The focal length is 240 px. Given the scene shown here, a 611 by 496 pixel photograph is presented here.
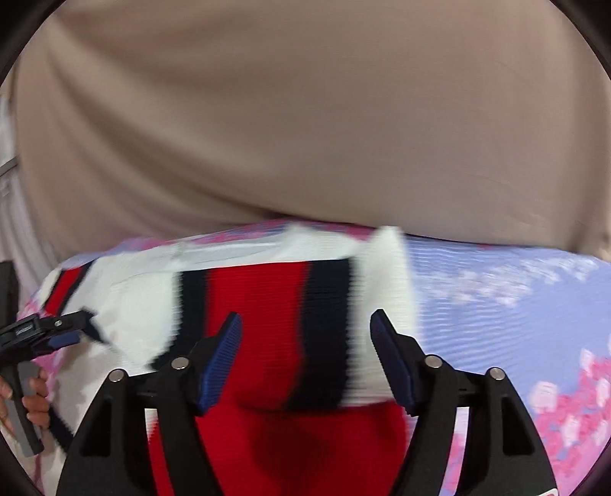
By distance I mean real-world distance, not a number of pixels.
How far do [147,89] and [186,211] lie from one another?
0.624ft

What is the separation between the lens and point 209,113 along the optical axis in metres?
0.21

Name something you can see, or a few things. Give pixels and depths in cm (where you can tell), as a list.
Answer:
- striped cuff [290,305]
- bedcover [497,290]: 18.0 cm

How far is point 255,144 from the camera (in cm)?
23.0

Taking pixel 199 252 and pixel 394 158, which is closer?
pixel 394 158

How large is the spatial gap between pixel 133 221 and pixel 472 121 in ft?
1.55

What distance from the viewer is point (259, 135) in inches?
8.71

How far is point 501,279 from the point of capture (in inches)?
7.34

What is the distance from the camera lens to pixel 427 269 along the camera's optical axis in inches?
8.86

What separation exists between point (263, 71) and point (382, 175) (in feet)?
0.52

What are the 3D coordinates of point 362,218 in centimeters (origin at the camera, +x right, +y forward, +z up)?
(6.5, 26.4, 4.4)

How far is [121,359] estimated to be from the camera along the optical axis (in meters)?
0.19

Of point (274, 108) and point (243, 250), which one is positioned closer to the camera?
point (274, 108)

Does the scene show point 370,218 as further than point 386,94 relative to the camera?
Yes

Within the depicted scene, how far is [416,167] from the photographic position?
20.4 cm

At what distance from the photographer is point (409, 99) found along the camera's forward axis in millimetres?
158

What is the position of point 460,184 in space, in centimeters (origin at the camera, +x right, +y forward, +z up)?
(15.8, 19.7, 7.4)

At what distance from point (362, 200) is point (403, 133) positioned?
89 millimetres
